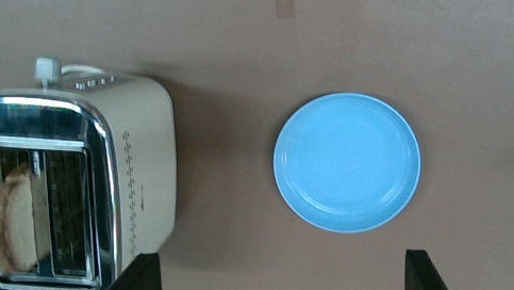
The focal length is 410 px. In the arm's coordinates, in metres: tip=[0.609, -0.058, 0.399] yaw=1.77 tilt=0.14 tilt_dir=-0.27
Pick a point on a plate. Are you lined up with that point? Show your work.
Plate: at (347, 159)
Where the gripper would land: (322, 85)
Offset right in the picture: about 0.034 m
Offset up in the picture: about -0.102 m
Picture right, in the arm's axes = (cos(yaw), sin(yaw)) = (cos(1.77), sin(1.77)) = (-0.198, 0.980)
Picture up, in the arm's axes = (-sin(yaw), cos(yaw)) = (-0.980, -0.198)
Move = offset right * picture right + offset up * picture up = 0.034 * (-0.198, 0.980) + (-0.102) * (-0.980, -0.198) = (0.093, 0.054) m
Target = tip + move = (0.609, -0.058) + (0.093, 0.054) = (0.702, -0.004) m
Distance to move = sqrt(0.093^2 + 0.054^2) = 0.108 m
Lined up (within 0.02 m)? 0.108 >= 0.02, so no
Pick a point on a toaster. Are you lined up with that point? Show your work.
Toaster: at (85, 135)
Where the gripper would land: (322, 85)
Offset right in the picture: about -0.224 m
Offset up in the picture: about -0.015 m
Picture right, in the arm's axes = (cos(yaw), sin(yaw)) = (cos(1.77), sin(1.77)) = (-0.198, 0.980)
Picture up, in the arm's axes = (-sin(yaw), cos(yaw)) = (-0.980, -0.198)
Move = offset right * picture right + offset up * picture up = -0.224 * (-0.198, 0.980) + (-0.015) * (-0.980, -0.198) = (0.059, -0.217) m
Target = tip + move = (0.609, -0.058) + (0.059, -0.217) = (0.668, -0.275) m
Distance to move = sqrt(0.059^2 + (-0.217)^2) = 0.225 m
Lined up (within 0.02 m)? 0.225 >= 0.02, so no
